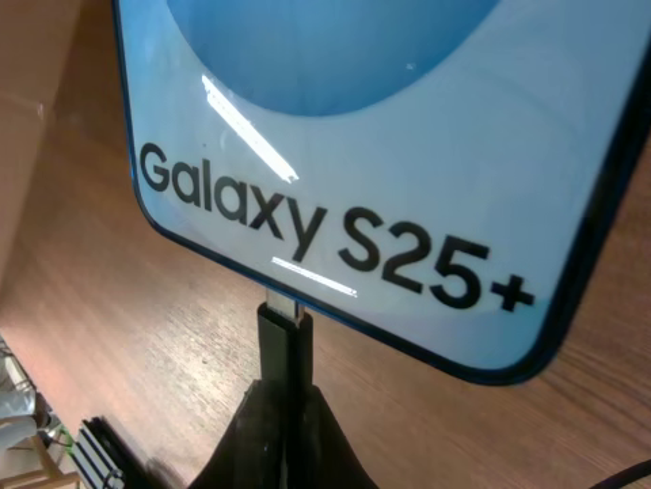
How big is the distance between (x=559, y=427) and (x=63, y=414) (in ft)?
2.003

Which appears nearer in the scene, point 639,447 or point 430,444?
point 639,447

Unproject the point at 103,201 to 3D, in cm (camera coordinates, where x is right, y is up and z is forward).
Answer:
(-30.6, 5.9, 58.5)

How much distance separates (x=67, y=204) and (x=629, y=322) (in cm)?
68.4

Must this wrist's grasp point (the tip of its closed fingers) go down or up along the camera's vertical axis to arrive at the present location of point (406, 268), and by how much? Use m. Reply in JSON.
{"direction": "up", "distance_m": 0.031}

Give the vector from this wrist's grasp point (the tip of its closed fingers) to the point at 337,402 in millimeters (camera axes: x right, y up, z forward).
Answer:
(17, -100, 282)

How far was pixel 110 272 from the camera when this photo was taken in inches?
22.13

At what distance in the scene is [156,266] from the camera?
51.4 cm

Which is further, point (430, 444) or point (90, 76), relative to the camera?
point (90, 76)

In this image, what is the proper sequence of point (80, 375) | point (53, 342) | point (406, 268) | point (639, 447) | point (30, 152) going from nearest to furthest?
point (406, 268)
point (639, 447)
point (80, 375)
point (53, 342)
point (30, 152)

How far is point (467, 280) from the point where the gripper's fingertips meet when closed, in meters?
0.054

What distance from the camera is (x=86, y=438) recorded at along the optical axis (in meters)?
0.525

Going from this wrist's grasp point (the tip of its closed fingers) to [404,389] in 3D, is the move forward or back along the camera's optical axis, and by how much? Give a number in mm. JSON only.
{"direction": "forward", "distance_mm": 254}

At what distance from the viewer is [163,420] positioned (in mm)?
484

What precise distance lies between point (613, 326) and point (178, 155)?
300 millimetres

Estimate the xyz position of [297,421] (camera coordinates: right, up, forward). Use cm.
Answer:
(-0.5, -3.4, 8.4)

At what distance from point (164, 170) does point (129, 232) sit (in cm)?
51.5

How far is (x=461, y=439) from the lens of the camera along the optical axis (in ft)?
1.063

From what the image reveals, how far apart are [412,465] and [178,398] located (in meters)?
0.266

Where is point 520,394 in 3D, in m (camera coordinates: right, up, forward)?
(0.131, -0.102, 0.308)

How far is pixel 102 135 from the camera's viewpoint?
60.2 centimetres

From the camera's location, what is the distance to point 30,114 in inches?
25.54

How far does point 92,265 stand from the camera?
584mm

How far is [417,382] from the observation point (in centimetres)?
34.4

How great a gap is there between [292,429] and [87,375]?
595mm

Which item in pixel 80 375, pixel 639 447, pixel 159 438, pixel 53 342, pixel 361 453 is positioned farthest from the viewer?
pixel 53 342
